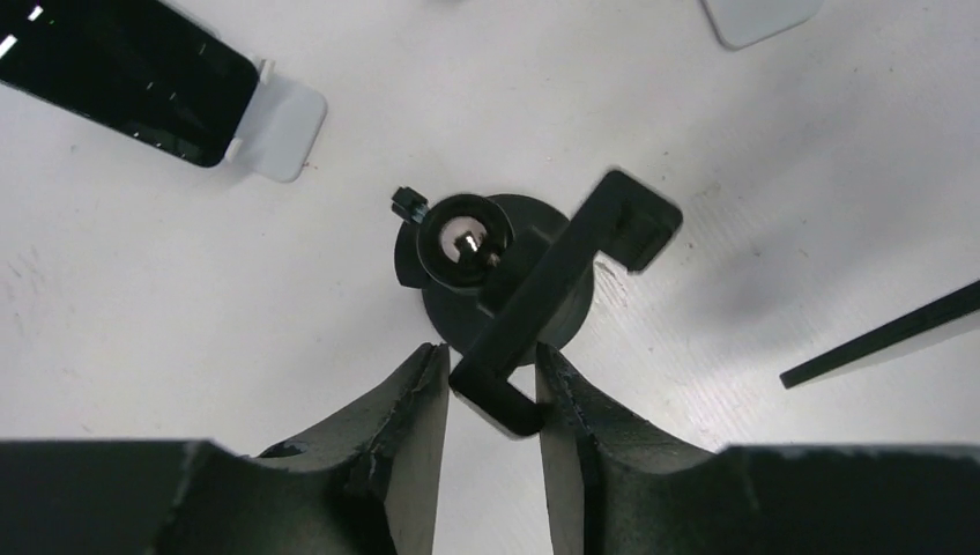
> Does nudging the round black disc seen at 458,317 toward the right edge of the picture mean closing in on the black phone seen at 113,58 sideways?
No
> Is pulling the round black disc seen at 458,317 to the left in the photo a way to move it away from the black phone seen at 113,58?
No
